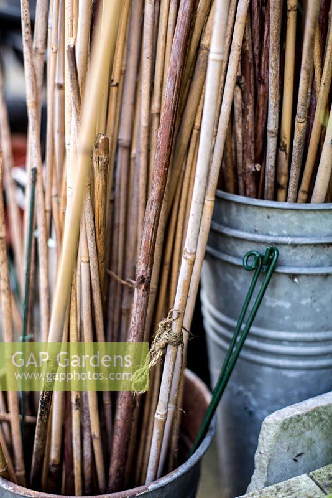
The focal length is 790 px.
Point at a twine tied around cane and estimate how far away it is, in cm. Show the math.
Position in the image: (158, 348)
Edges: (135, 390), (179, 311)
Size in pixels = √((179 − 135)² + (390 − 311)²) = 90 px
Physical size ≈ 8.3 cm
Distance = focal length × physical size / size in pixels = 790 × 8.3 / 90 = 72.9 cm
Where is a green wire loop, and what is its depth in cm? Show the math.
Position in the image: (234, 352)
Edges: (189, 455), (270, 246)
Size in pixels = √((270 − 189)² + (455 − 246)²) = 224 px
Physical size ≈ 22.4 cm
Distance = focal length × physical size / size in pixels = 790 × 22.4 / 224 = 79.0 cm
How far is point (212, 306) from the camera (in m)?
0.88
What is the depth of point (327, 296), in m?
0.80
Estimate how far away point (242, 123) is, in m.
0.80
